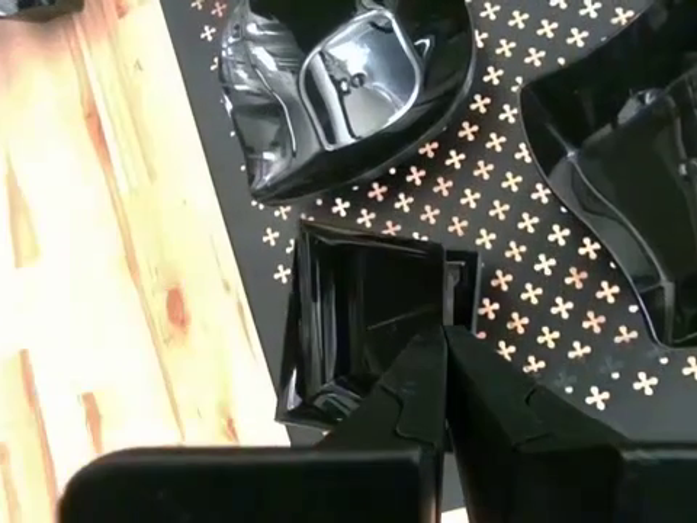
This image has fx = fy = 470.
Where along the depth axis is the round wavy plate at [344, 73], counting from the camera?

approximately 17.5 centimetres

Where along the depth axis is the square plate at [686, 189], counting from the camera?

approximately 13.6 centimetres

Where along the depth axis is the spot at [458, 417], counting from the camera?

approximately 8.4 centimetres

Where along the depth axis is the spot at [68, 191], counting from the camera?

approximately 44.5 centimetres

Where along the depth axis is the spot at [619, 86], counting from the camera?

approximately 14.2 centimetres

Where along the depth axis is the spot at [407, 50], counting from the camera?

approximately 16.6 centimetres

